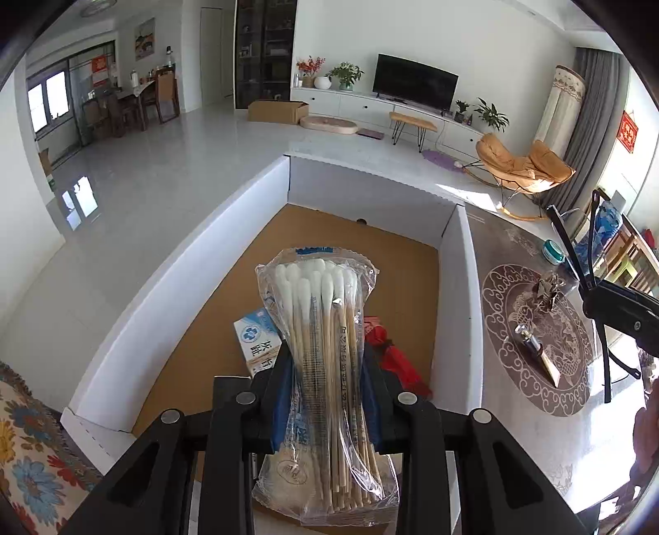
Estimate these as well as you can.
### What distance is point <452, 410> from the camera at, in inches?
Around 7.2 in.

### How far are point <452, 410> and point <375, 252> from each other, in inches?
approx 10.7 in

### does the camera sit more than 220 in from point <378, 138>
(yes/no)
no

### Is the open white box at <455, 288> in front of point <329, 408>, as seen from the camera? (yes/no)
no

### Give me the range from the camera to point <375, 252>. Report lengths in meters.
About 0.399 m from the camera.

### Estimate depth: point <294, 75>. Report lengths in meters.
2.182 m, roughly.

